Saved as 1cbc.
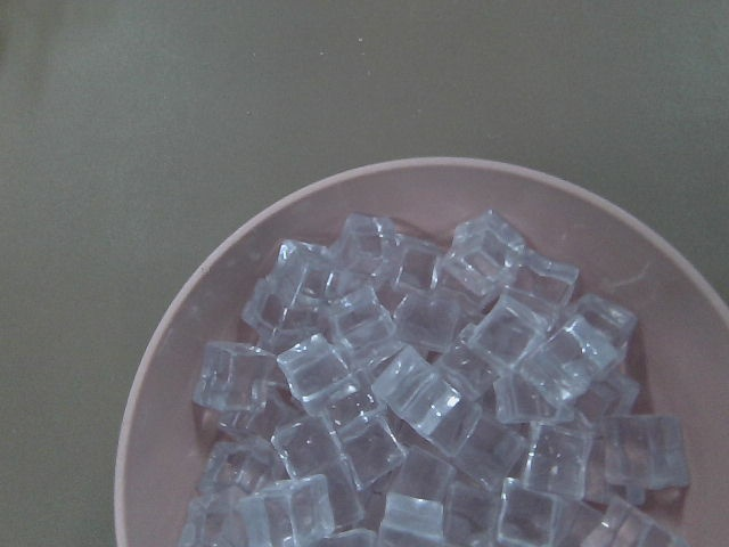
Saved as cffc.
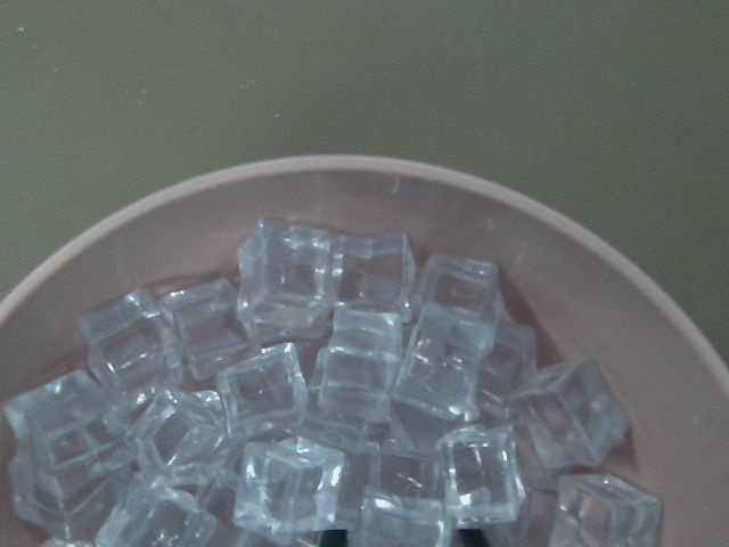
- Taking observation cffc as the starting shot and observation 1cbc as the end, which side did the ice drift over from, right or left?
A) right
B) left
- A)
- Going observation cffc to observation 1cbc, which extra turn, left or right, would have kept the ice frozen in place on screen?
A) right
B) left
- B)
